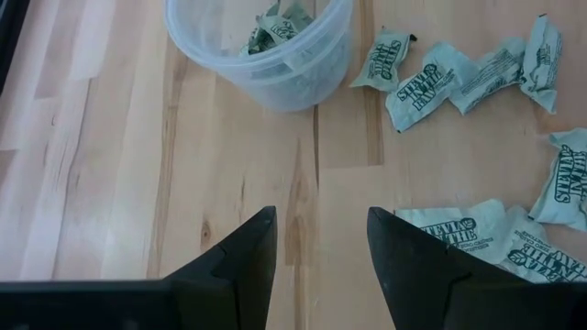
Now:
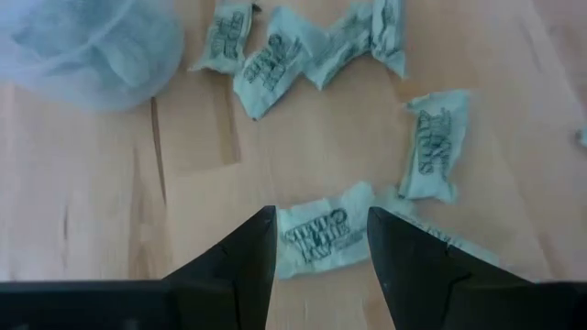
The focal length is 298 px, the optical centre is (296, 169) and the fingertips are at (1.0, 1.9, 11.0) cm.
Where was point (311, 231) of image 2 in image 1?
[441, 231]
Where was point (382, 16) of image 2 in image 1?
[537, 56]
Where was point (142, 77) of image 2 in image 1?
[313, 88]
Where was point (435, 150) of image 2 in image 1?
[574, 183]
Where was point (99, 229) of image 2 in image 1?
[266, 198]
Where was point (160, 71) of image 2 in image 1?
[327, 84]
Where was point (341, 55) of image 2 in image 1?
[488, 86]
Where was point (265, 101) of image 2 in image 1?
[411, 117]
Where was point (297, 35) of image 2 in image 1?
[452, 66]
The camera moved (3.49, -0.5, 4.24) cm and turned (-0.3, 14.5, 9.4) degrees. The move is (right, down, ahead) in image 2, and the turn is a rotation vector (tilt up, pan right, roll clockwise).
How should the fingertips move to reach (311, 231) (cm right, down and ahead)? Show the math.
Same point in image 1: (441, 231)
Lens distortion: small
Corrected for the turn = (441, 231) rotated by (0.3, -14.5, -9.4) degrees = (364, 208)
Parallax in x = 364 − 311 = 53 px
Pixels from centre = 364 − 296 = 68 px
Depth = (focal length × move right − pixels from centre × move ahead) ÷ parallax = (298 × 3.49 − 68 × 4.24) ÷ 53 = (1040.02 − 288.32) ÷ 53 = 751.7 ÷ 53 = 14.2 cm
Right of the camera = (x − centre x) × depth ÷ focal length = (311 − 296) × 14.2 ÷ 298 = 0.7 cm
Down from the camera = (y − centre y) × depth ÷ focal length = (231 − 169) × 14.2 ÷ 298 = 3.0 cm
Offset = (right, down, depth) − fingertips = (0.7, 3.0, 14.2) − (1.0, 1.9, 11.0) = (-0.3, 1.1, 3.2) cm
Between the fingers? no
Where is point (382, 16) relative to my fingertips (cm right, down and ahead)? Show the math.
Same point in image 1: (537, 56)
Lens distortion: small
Corrected for the turn = (537, 56) rotated by (0.3, -14.5, -9.4) degrees = (415, 43)
Parallax in x = 415 − 382 = 33 px
Pixels from centre = 415 − 296 = 119 px
Depth = (focal length × move right − pixels from centre × move ahead) ÷ parallax = (298 × 3.49 − 119 × 4.24) ÷ 33 = (1040.02 − 504.56) ÷ 33 = 535.46 ÷ 33 = 16.2 cm
Right of the camera = (x − centre x) × depth ÷ focal length = (382 − 296) × 16.2 ÷ 298 = 4.7 cm
Down from the camera = (y − centre y) × depth ÷ focal length = (16 − 169) × 16.2 ÷ 298 = -8.3 cm
Offset = (right, down, depth) − fingertips = (4.7, -8.3, 16.2) − (1.0, 1.9, 11.0) = (3.7, -10.2, 5.2) cm
Between the fingers? no
